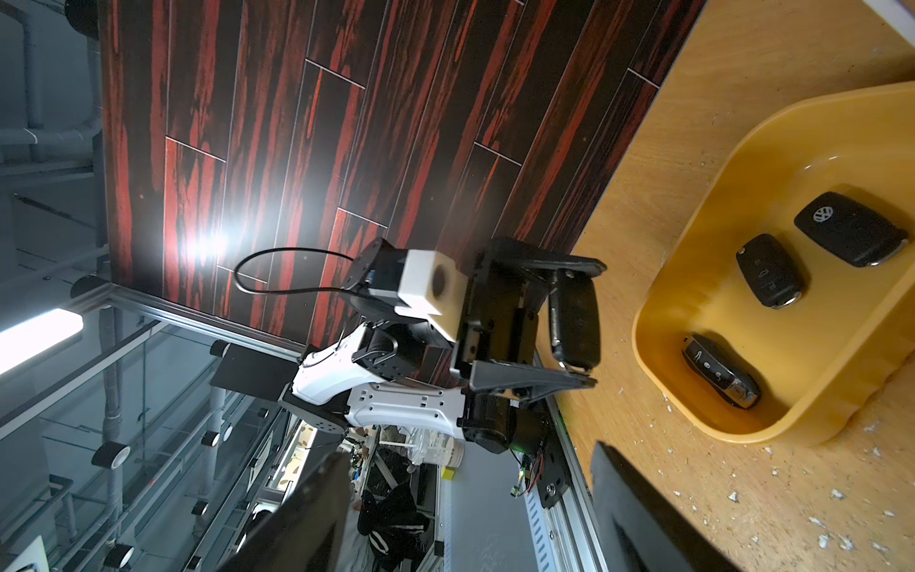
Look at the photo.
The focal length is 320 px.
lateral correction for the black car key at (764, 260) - Right.
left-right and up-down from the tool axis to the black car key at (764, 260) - Right 10.5 in and down 0.9 in.
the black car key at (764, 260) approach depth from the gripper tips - 8.0 in.
